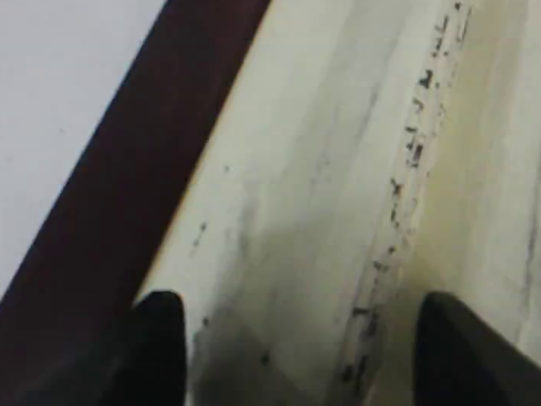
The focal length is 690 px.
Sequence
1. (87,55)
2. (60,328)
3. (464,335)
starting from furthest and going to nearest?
1. (87,55)
2. (60,328)
3. (464,335)

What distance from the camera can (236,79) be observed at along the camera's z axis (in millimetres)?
140

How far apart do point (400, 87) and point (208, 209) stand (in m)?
0.042

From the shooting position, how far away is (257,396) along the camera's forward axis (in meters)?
0.112

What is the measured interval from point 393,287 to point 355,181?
22 mm

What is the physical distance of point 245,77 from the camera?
0.457 ft

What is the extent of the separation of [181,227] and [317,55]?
42 millimetres

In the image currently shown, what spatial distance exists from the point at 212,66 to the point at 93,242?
4.4 centimetres

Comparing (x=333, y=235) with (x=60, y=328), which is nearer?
(x=333, y=235)

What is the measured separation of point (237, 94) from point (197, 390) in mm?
58

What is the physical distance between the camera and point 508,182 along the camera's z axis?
0.436ft

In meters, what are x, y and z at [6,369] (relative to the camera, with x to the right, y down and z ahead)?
(-0.053, 0.033, 0.144)

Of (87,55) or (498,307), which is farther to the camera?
(87,55)

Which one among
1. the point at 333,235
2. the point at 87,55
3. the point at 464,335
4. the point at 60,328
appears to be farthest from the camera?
the point at 87,55

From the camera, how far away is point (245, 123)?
0.135 m

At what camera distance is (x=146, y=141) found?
14.7 cm

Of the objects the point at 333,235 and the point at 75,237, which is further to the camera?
the point at 75,237

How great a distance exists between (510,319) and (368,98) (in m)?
0.049

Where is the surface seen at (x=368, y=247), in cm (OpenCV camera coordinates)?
(1.7, 0.7, 11.5)

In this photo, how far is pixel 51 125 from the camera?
0.169m

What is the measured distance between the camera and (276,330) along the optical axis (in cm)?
11.4

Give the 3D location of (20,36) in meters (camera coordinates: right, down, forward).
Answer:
(-0.063, -0.042, 0.177)

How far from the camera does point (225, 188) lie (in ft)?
0.426
